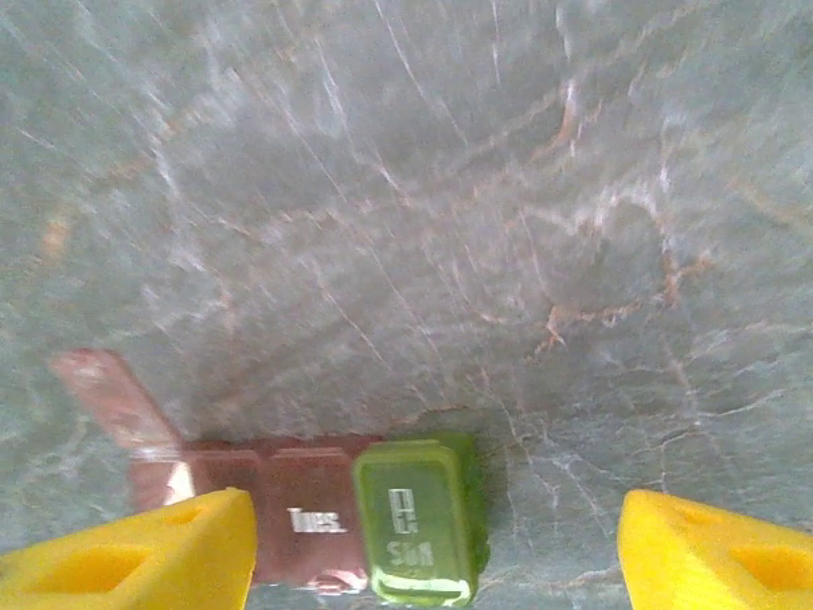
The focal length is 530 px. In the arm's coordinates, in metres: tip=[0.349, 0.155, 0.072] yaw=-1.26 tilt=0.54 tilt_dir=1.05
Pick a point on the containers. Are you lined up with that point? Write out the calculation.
Containers: pixel (363, 517)
Spot straight below the gripper: (513, 433)
Gap right in the image: about -0.034 m
Gap up in the image: about -0.020 m
Image right, in the arm's axes = (cos(yaw), sin(yaw)) = (cos(-1.26), sin(-1.26)) = (0.306, -0.952)
Image up, in the arm's axes = (-sin(yaw), cos(yaw)) = (0.952, 0.306)
Move = gap right * image right + gap up * image up = -0.034 * (0.306, -0.952) + (-0.020) * (0.952, 0.306) = (-0.029, 0.026) m
Goal = tip + move = (0.349, 0.155) + (-0.029, 0.026) = (0.320, 0.181) m
Length of the move = sqrt((-0.029)^2 + 0.026^2) = 0.039 m
Lined up (within 0.02 m)? 0.039 >= 0.02, so no
